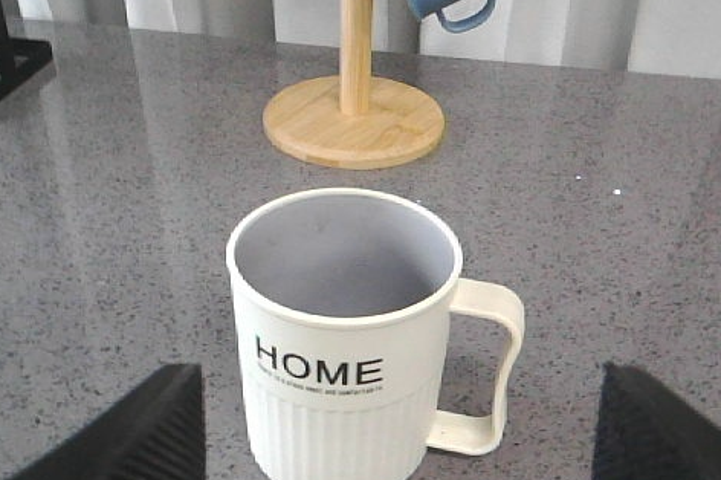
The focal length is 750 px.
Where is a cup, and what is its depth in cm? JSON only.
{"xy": [349, 286], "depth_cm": 32.2}
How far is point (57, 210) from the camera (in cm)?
45.0
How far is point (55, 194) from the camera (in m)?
0.463
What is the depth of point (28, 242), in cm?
42.3
